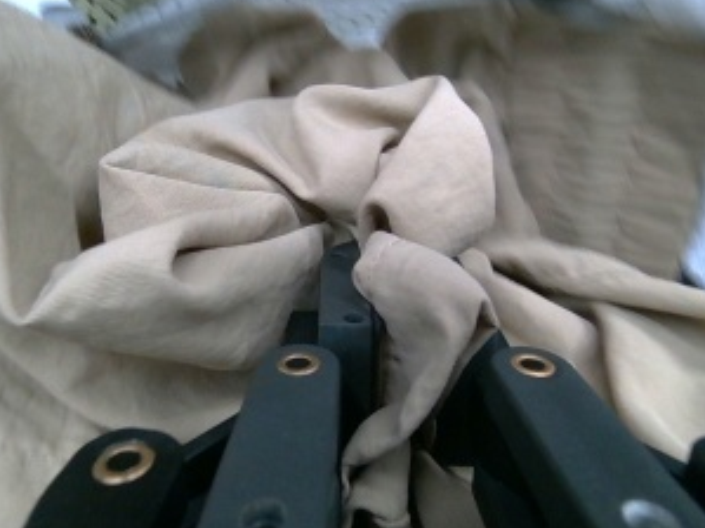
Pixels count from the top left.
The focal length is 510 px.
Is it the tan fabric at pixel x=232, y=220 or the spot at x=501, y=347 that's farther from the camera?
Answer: the tan fabric at pixel x=232, y=220
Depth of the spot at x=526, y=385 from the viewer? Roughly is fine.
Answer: 66 mm
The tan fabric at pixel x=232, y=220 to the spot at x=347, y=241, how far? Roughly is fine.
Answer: 24 mm
